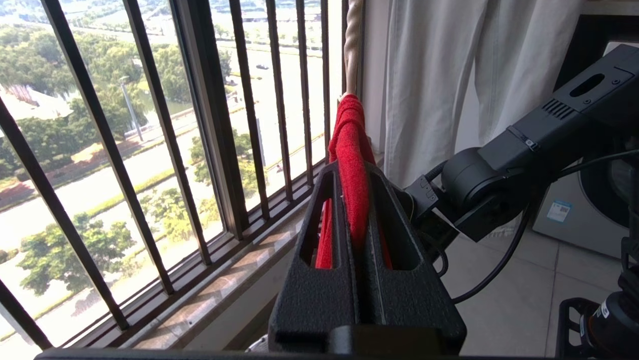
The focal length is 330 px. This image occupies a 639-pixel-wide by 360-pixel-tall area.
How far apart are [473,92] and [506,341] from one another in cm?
87.0

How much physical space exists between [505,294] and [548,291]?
17.3 centimetres

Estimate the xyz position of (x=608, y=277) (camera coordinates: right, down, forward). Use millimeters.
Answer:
(1197, 405, 1342)

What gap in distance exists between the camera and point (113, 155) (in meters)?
0.68

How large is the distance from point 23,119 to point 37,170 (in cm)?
9.2

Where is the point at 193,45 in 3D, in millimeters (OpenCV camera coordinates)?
(-301, -322, 789)

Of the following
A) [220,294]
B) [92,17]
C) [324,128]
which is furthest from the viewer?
[324,128]

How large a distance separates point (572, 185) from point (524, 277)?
0.43 meters

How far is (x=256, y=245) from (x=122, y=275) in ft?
1.41

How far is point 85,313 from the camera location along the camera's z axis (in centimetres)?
76.5

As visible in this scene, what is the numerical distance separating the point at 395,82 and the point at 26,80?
759 millimetres

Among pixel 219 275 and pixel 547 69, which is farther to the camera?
pixel 219 275

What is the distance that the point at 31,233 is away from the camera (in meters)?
0.63

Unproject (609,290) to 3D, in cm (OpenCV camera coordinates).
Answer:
(115.1, 43.9, 128.8)

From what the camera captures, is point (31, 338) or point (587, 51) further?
point (587, 51)

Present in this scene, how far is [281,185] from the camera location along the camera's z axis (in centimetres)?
125.6

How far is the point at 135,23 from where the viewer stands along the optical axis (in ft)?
2.28

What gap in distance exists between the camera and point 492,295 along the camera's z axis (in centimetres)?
128.5

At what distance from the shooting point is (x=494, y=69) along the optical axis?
74.5cm

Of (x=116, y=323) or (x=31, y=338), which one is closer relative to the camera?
(x=31, y=338)

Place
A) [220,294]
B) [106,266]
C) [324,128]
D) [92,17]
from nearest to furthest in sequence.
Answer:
1. [92,17]
2. [106,266]
3. [220,294]
4. [324,128]

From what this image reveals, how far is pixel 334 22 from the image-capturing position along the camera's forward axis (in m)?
1.24

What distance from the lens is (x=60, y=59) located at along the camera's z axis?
60.3 cm
